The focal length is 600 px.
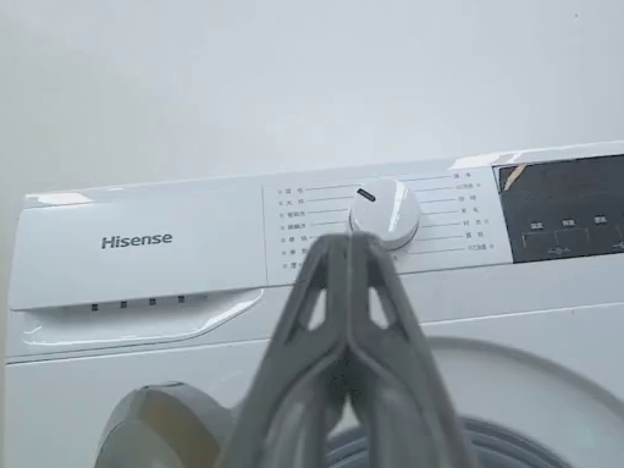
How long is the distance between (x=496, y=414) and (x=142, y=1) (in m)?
0.93

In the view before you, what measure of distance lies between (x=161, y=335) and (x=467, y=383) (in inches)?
9.49

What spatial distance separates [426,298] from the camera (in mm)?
466

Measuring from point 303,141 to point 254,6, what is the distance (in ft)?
0.84

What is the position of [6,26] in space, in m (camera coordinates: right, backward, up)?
(-0.544, -1.079, 0.371)

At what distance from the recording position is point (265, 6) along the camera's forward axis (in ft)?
3.35

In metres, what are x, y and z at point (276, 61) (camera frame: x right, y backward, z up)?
(-0.061, -1.005, 0.292)

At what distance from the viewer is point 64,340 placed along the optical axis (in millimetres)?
485

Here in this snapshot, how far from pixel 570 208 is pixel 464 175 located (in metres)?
0.09

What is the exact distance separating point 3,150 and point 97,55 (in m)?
0.23

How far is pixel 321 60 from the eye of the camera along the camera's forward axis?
0.99m

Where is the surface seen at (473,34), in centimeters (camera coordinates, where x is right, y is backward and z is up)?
(26.7, -96.4, 33.3)

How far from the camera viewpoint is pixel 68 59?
1056 millimetres

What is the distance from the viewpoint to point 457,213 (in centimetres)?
48.4

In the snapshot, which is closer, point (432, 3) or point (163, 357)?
point (163, 357)

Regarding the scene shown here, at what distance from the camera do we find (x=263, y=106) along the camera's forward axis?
1.00 metres

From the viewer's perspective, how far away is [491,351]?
457 millimetres

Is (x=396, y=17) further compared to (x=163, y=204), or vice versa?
(x=396, y=17)

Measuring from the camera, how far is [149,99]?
3.368ft

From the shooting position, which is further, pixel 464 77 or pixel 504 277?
pixel 464 77

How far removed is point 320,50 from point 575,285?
67.1cm
